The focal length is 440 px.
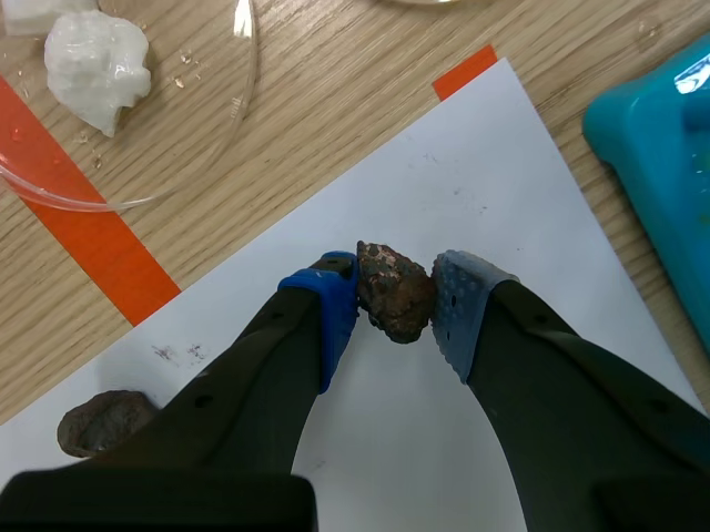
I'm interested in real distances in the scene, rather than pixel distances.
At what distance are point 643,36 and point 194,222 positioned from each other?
139mm

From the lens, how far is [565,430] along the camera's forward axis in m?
0.081

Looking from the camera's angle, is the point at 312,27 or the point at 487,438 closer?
the point at 312,27

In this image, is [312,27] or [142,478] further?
[312,27]

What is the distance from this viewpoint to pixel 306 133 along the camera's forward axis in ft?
0.410

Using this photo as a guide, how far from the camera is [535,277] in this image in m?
0.136

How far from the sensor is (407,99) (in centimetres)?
12.3

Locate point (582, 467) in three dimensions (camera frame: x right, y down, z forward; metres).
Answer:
(0.039, 0.034, 0.076)

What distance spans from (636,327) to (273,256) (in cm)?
11.8

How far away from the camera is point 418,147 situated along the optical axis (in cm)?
12.6

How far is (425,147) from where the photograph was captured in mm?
126

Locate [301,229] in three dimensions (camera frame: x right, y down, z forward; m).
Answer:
(-0.017, -0.013, 0.131)

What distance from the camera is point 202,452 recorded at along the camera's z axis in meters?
0.064

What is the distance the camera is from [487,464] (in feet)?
0.495

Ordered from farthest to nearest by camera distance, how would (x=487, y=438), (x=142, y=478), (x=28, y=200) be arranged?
(x=487, y=438)
(x=28, y=200)
(x=142, y=478)

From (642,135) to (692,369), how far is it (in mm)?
83

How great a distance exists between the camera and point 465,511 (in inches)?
6.11

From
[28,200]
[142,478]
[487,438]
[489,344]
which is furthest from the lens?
[487,438]

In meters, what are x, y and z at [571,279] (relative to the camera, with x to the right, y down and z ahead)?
(0.067, 0.002, 0.136)

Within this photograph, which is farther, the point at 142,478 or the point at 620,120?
the point at 620,120

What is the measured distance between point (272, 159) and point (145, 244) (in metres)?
0.047

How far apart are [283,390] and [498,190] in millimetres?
84

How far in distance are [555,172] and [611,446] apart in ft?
0.277
